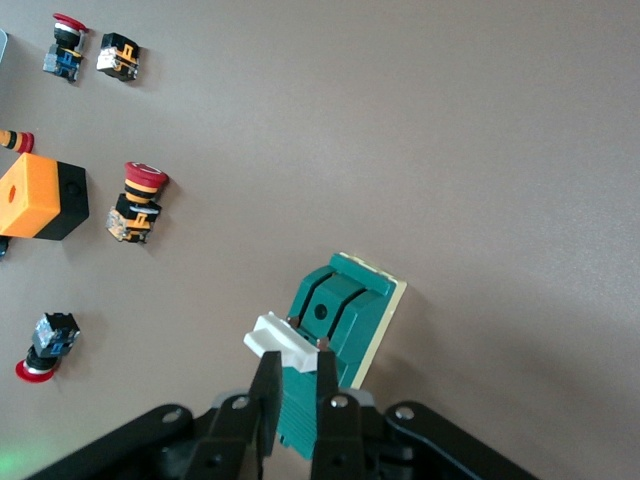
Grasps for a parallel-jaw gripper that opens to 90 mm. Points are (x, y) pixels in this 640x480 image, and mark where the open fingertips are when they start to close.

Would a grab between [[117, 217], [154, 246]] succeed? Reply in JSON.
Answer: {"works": true}

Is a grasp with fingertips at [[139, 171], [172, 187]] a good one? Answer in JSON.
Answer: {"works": true}

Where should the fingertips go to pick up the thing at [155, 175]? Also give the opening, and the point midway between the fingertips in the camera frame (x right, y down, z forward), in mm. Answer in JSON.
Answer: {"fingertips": [[132, 247], [159, 163]], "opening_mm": 89, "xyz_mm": [-177, -36, 387]}

